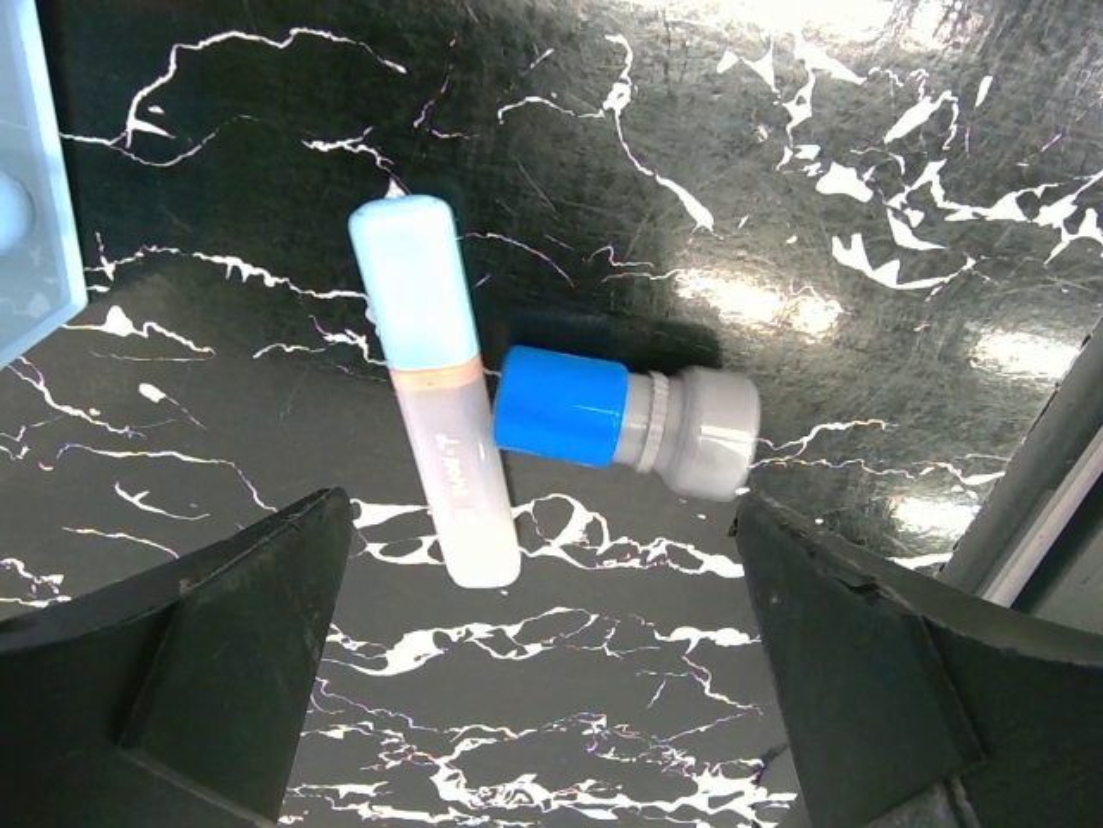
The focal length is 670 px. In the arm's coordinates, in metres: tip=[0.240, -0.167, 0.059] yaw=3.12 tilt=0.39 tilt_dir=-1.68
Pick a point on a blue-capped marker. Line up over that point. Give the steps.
Blue-capped marker: at (576, 409)
Spot straight below the gripper: (543, 453)
Offset right in the picture ≈ 0.009 m
Offset up in the picture ≈ 0.012 m
Picture right, in the arm's axes = (cos(yaw), sin(yaw)) = (cos(3.12), sin(3.12)) = (-1.000, 0.022)
Picture up, in the arm's axes = (-sin(yaw), cos(yaw)) = (-0.022, -1.000)
Move = offset right × picture right + offset up × picture up = 0.009 × (-1.000, 0.022) + 0.012 × (-0.022, -1.000) = (-0.009, -0.012) m
New position = tip + move = (0.240, -0.167) + (-0.009, -0.012) = (0.231, -0.179) m
Length of the move = √((-0.009)² + (-0.012)²) = 0.015 m
Lined up before moving (within 0.02 m)? 0.015 < 0.02, so yes
